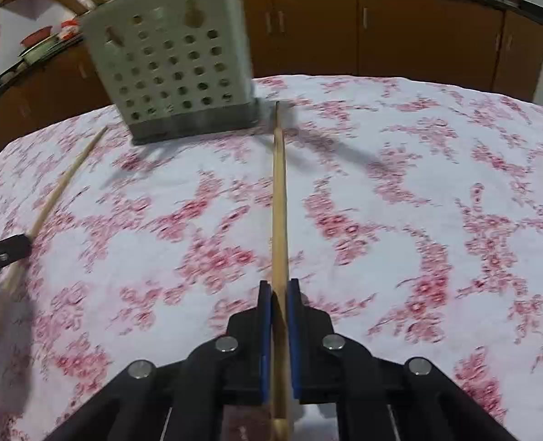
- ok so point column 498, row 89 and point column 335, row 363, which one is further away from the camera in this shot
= point column 498, row 89
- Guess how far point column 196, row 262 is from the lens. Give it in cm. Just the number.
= 15.4
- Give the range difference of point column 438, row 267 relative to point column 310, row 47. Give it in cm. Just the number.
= -101.1
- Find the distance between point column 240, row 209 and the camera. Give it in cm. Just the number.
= 17.6
